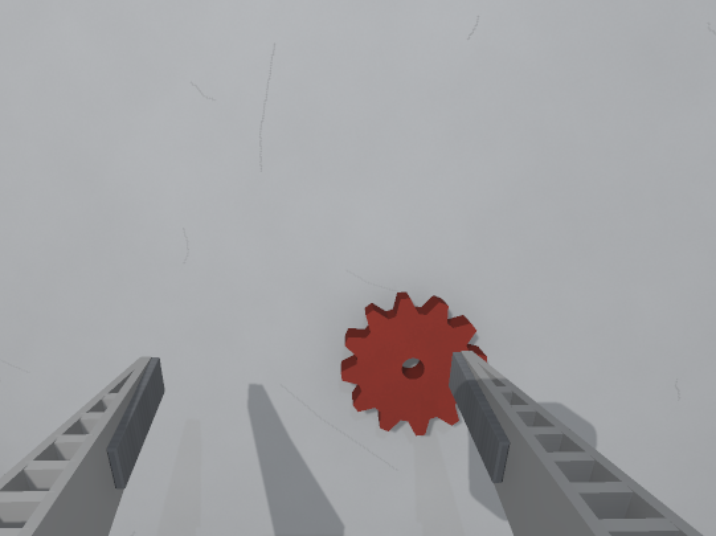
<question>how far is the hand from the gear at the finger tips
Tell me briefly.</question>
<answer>Straight-line range from the fingertips to the gear: 2.2in.</answer>
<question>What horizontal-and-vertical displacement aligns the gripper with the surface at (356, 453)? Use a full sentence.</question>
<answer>The planar move that aligns the end effector with the surface at (356, 453) is 0.8in right and 2.7in down.</answer>
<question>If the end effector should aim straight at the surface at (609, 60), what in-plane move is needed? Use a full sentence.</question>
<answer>Pointing the fingers straight at the surface at (609, 60) calls for a shift of 4.1in right and 3.1in up.</answer>
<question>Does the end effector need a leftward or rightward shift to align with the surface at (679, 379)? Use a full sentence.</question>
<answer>To grasp the surface at (679, 379), the jaws have to slide right.</answer>
